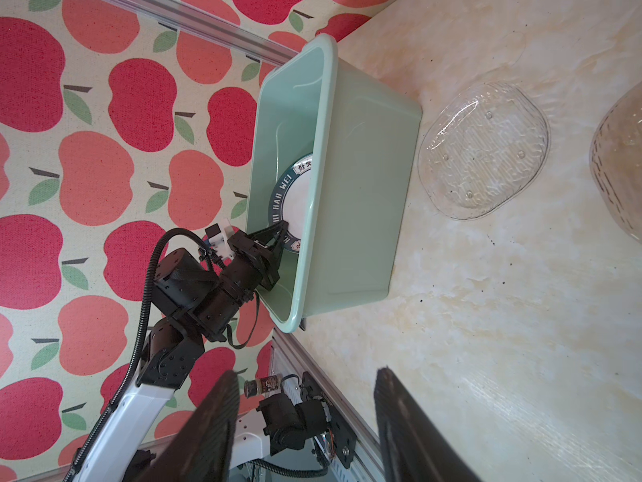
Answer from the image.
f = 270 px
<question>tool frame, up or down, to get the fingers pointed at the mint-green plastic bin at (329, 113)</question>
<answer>up</answer>
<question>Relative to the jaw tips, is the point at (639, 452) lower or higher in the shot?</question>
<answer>lower</answer>
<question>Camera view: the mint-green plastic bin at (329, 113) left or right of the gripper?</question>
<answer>right</answer>
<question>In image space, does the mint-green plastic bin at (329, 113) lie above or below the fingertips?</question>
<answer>above</answer>
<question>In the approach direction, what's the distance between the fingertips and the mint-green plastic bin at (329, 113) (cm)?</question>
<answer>26.9</answer>
